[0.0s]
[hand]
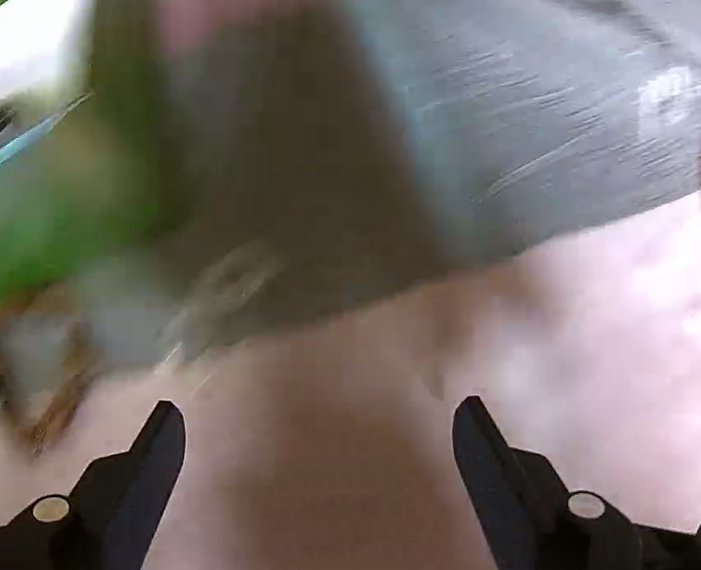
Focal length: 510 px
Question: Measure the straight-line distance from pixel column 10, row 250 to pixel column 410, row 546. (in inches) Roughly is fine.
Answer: 7 inches.

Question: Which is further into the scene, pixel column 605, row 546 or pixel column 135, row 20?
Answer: Pixel column 135, row 20.

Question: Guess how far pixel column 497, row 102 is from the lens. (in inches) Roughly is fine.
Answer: 7 inches.

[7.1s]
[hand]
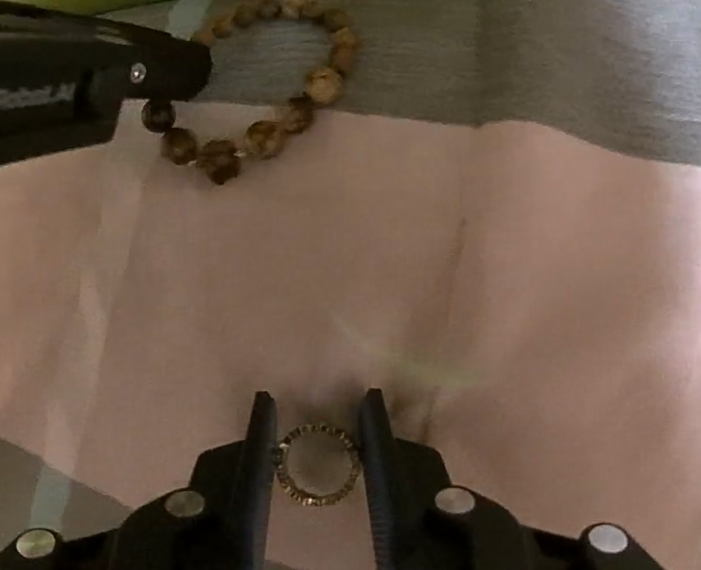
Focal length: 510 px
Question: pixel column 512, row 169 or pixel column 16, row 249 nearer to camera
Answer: Pixel column 512, row 169.

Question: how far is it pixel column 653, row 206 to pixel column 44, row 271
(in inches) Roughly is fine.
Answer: 8 inches.

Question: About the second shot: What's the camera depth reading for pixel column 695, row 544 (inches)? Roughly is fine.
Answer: 4 inches.

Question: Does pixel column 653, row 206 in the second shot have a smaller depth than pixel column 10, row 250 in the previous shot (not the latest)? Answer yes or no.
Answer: Yes.

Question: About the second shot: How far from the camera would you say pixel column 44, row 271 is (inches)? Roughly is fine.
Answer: 6 inches.

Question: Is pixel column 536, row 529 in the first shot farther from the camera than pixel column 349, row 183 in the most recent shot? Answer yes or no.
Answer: No.

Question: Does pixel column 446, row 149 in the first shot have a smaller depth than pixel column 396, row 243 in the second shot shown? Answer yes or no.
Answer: No.

